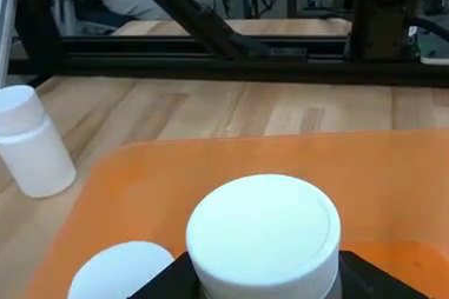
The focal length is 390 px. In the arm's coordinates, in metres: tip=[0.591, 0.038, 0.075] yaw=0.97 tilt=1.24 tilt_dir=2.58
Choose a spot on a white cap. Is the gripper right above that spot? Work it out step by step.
White cap: pixel (263, 228)
Spot straight below the gripper: (275, 272)
Error right in the picture ~ -0.002 m
Error up in the picture ~ 0.005 m
Picture right, in the arm's axes = (cos(yaw), sin(yaw)) = (cos(0.97), sin(0.97)) = (0.565, 0.825)
Picture up, in the arm's axes = (-sin(yaw), cos(yaw)) = (-0.825, 0.565)
Move = error right * picture right + error up * picture up = -0.002 * (0.565, 0.825) + 0.005 * (-0.825, 0.565) = (-0.005, 0.001) m
Target = tip + move = (0.591, 0.038) + (-0.005, 0.001) = (0.586, 0.039) m
Distance to move = sqrt((-0.005)**2 + 0.001**2) = 0.005 m
Lined up (within 0.02 m)? 0.005 < 0.02, so yes
